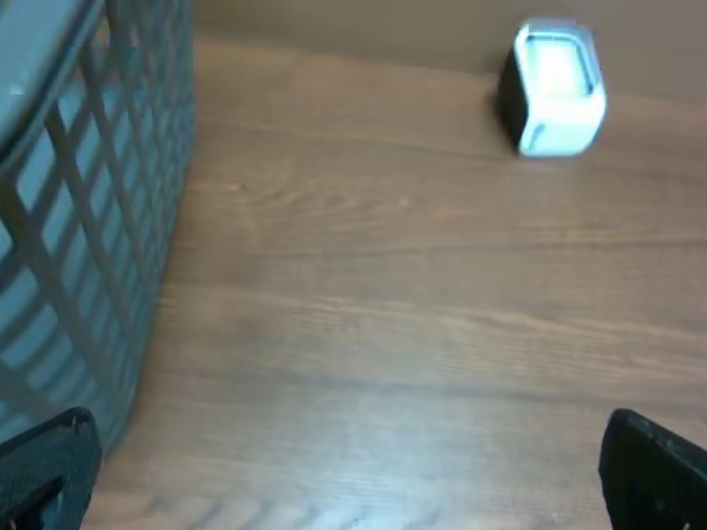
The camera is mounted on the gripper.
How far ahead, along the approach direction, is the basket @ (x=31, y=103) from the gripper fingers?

4.8 centimetres

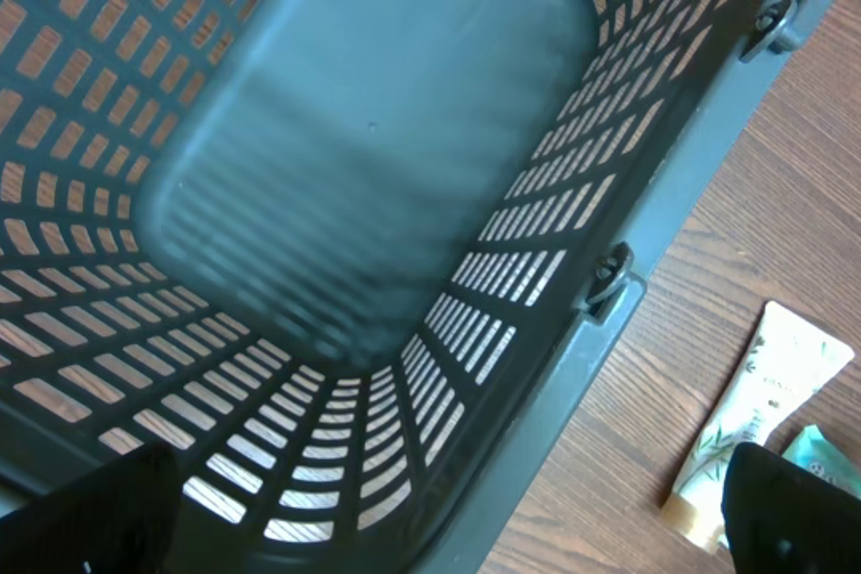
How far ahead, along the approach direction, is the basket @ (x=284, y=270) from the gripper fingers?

30.0 centimetres

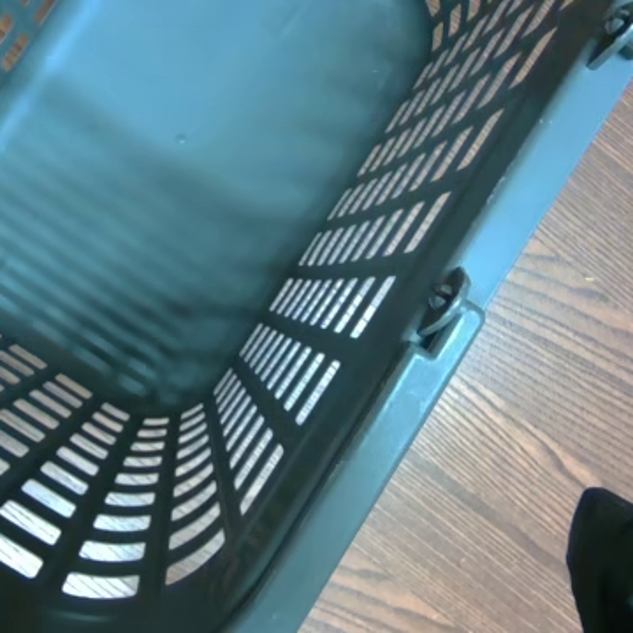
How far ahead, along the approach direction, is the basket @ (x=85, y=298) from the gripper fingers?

30.0 centimetres

